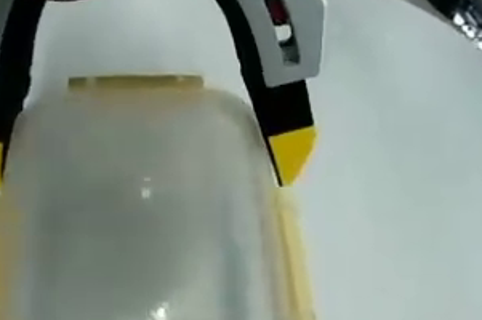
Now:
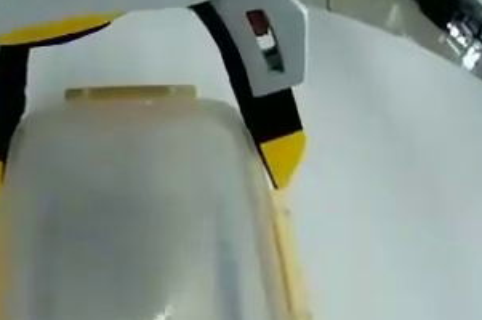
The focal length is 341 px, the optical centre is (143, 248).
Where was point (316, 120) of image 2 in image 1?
hidden
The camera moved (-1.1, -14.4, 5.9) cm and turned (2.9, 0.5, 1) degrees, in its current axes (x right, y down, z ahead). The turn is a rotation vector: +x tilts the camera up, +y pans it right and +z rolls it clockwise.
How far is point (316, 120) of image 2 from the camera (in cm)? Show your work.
Match in image 1: hidden, so can't triangulate
Depth ≈ 24.3 cm
